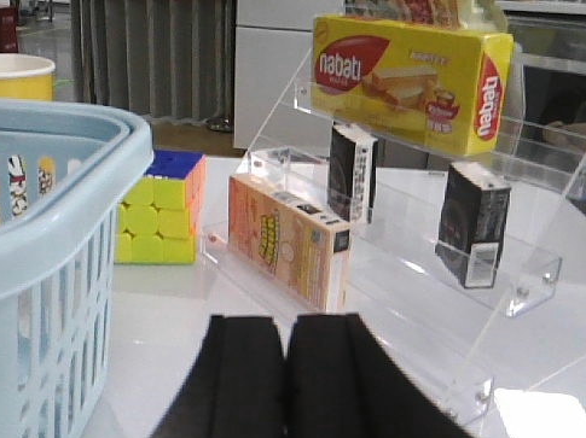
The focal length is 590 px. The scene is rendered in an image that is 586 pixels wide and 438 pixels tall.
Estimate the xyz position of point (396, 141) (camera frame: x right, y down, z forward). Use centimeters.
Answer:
(9.0, -6.7, 51.7)

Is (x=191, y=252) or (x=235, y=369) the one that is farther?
(x=191, y=252)

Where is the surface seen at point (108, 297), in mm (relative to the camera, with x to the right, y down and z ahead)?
(-115, 49, 369)

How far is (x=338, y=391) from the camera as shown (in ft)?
0.311

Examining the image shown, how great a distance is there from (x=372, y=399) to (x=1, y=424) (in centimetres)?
20.4

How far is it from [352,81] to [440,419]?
0.486 metres

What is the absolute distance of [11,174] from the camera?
37.7cm

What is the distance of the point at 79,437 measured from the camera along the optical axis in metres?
0.348

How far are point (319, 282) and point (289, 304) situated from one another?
48 millimetres

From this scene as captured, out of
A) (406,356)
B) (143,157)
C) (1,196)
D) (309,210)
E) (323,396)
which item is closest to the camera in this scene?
(323,396)

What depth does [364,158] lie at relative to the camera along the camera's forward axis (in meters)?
0.488

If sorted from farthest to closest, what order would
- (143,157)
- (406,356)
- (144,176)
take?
1. (144,176)
2. (406,356)
3. (143,157)

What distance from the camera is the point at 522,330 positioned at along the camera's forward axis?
1.698ft

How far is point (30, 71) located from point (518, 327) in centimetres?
48.6

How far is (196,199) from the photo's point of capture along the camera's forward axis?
0.596 meters

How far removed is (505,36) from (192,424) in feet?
1.418

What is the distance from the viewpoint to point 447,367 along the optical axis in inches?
18.15

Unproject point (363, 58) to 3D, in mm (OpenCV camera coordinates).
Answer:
(62, -143, 527)

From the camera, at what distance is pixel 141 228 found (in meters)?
0.564

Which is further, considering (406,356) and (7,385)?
(406,356)

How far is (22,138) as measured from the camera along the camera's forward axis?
0.370 meters

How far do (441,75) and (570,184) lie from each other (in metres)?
0.131
